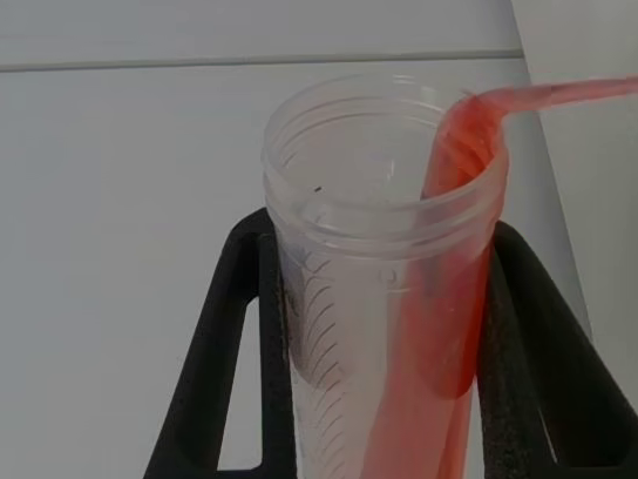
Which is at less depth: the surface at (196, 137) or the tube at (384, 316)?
The tube at (384, 316).
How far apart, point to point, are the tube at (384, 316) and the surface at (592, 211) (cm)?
31.7 cm.
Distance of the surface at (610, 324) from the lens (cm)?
39.0 cm.
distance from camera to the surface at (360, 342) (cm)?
11.5 cm.
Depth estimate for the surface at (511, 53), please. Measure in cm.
44.3 cm.
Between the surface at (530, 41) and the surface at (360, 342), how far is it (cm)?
36.0 cm.
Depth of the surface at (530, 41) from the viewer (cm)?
43.2 cm.
